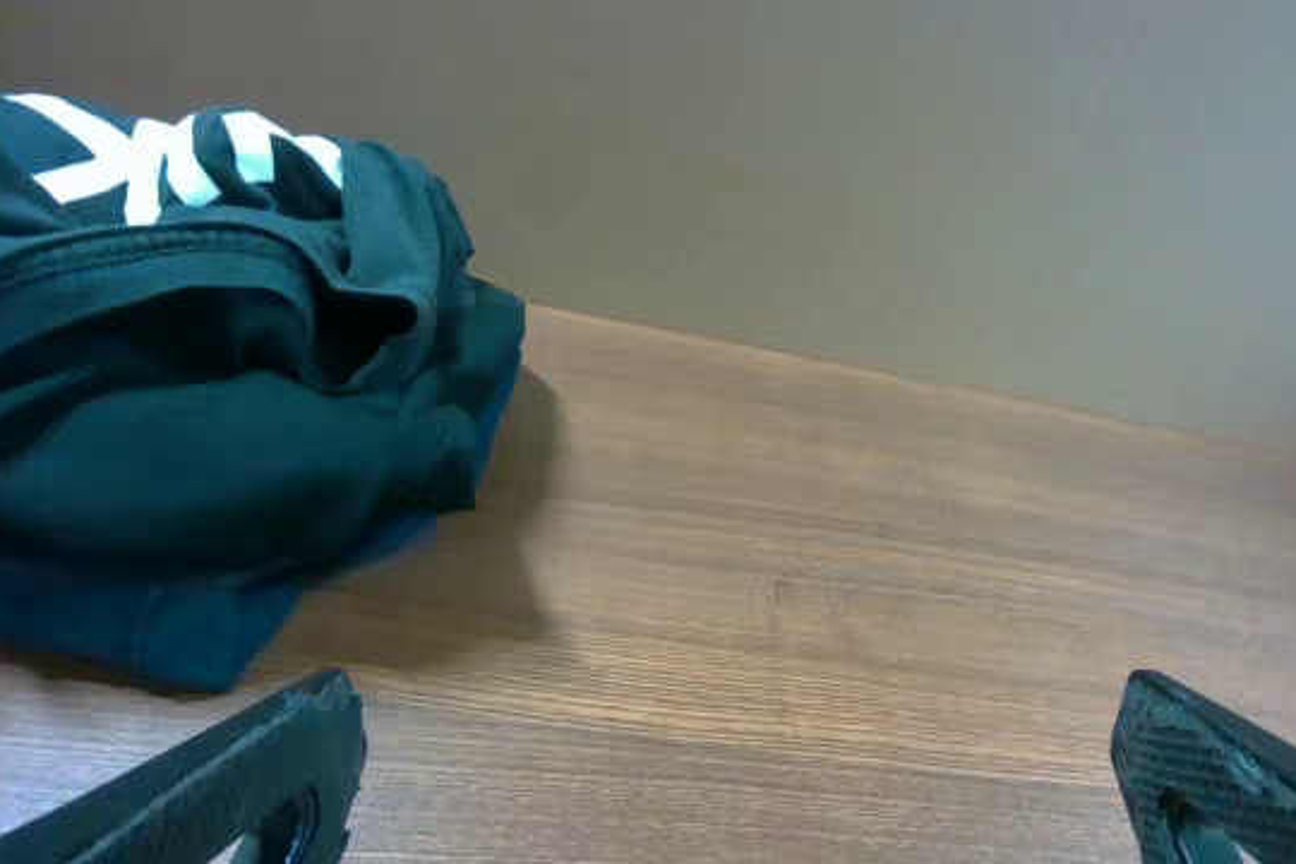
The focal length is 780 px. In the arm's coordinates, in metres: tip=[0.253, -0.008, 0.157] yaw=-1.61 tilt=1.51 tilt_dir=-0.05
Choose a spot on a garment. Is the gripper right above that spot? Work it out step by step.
Garment: pixel (250, 346)
Going straight down, the gripper lands: below the image
Error right in the image ≈ -0.165 m
Error up in the image ≈ 0.191 m
Image right, in the arm's axes = (cos(yaw), sin(yaw)) = (cos(-1.61), sin(-1.61)) = (-0.039, -0.999)
Image up, in the arm's axes = (-sin(yaw), cos(yaw)) = (0.999, -0.039)
Move = error right × image right + error up × image up = -0.165 × (-0.039, -0.999) + 0.191 × (0.999, -0.039) = (0.197, 0.157) m
Target = tip + move = (0.253, -0.008) + (0.197, 0.157) = (0.450, 0.149) m
Length of the move = √(0.197² + 0.157²) = 0.252 m
Lined up (within 0.02 m)? 0.252 ≥ 0.02, so no
